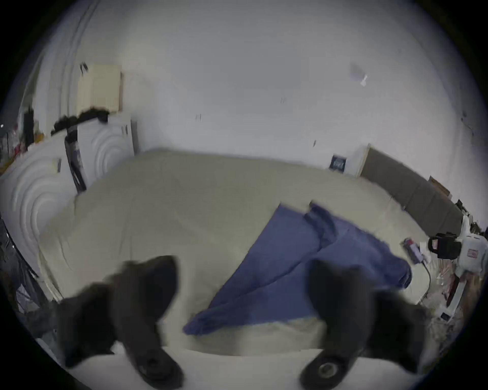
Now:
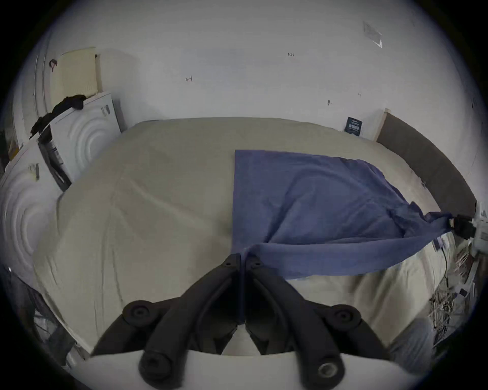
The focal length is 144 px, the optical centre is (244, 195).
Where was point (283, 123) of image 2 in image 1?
[273, 161]
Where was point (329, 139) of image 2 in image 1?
[310, 175]
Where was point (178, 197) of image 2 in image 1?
[185, 208]
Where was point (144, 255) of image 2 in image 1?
[157, 241]
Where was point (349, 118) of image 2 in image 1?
[334, 156]
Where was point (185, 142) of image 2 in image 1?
[191, 170]
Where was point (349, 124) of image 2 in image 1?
[333, 161]
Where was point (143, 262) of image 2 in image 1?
[155, 245]
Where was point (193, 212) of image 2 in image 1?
[194, 218]
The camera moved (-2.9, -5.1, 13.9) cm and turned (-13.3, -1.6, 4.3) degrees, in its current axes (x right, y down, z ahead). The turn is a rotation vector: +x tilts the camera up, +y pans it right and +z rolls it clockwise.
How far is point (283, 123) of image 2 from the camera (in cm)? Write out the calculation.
Match in image 1: (273, 161)
Lens distortion: too large to triangulate
Depth ≈ 76.7 cm
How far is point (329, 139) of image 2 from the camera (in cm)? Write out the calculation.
Match in image 1: (310, 175)
Lens distortion: too large to triangulate
Depth ≈ 64.9 cm
